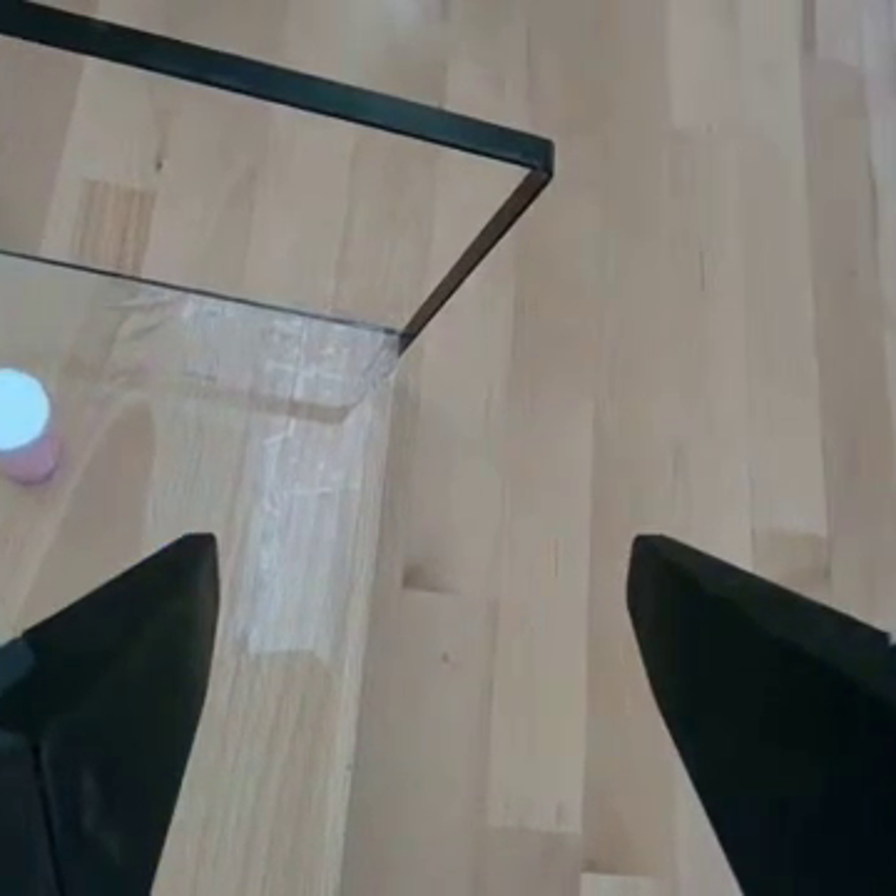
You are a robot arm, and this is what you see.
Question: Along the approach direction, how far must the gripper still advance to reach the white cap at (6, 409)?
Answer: 14.0 cm

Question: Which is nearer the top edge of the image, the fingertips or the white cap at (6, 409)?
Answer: the white cap at (6, 409)

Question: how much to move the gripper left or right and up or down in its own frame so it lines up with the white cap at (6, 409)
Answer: left by 11.3 cm, down by 2.2 cm

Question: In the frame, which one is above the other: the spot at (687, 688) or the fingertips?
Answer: the fingertips

